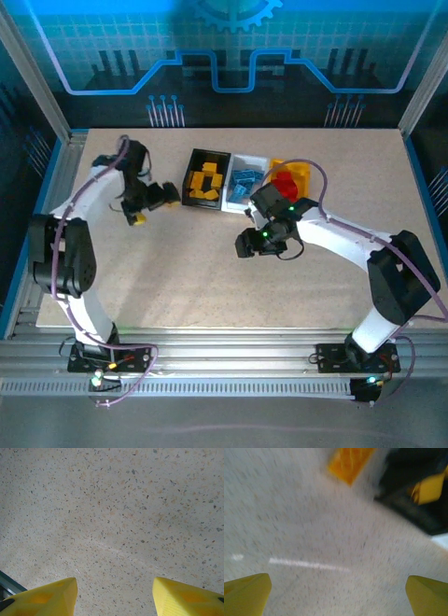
To face the black bin at column 405, row 500 head-on, the hand should translate 7.7 centimeters to the right and 3.4 centimeters up.
In the gripper's own frame, the orange-yellow lego at column 350, row 464's up/down displacement from the approach line is 7.2 centimeters up.
Seen from the wrist camera, the orange-yellow lego at column 350, row 464 is offset from the fingertips by 1.2 centimeters to the right.
Looking down the gripper's axis, the fingertips are behind the black bin at column 405, row 500 by 8.8 centimeters.
